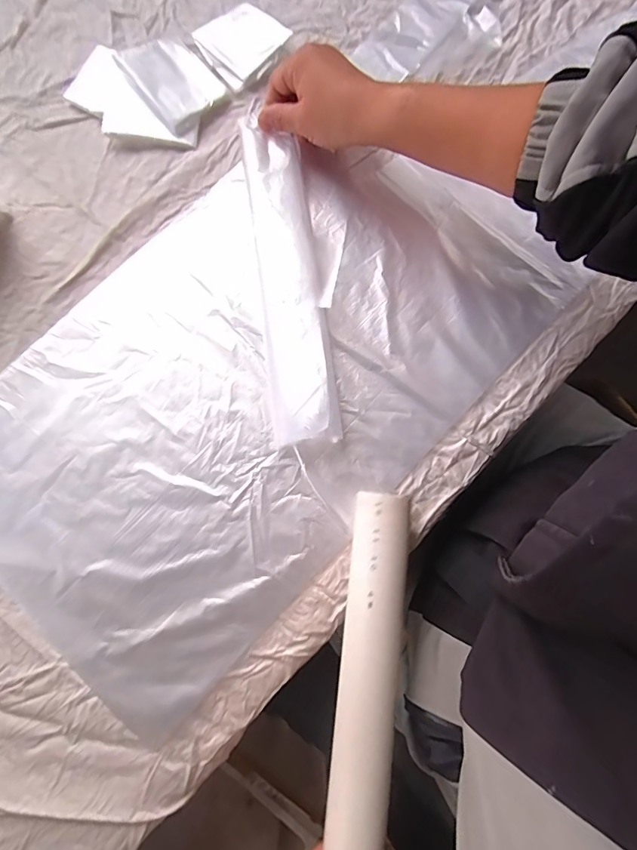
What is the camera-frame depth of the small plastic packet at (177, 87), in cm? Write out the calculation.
Opposite edges: (121, 50), (192, 130)
Physical span across the view ≈ 9.9 cm
Apparent span = √((192 − 121)² + (130 − 50)²) = 107 px
Focal length ≈ 430 px
Distance = focal length × physical span ÷ apparent span = 430 × 9.9 ÷ 107 = 39.8 cm
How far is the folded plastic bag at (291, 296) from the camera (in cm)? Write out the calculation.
Opposite edges: (257, 102), (300, 443)
Physical span across the view ≈ 28.7 cm
Apparent span = √((300 − 257)² + (443 − 102)²) = 344 px
Distance = focal length × physical span ÷ apparent span = 430 × 28.7 ÷ 344 = 35.9 cm
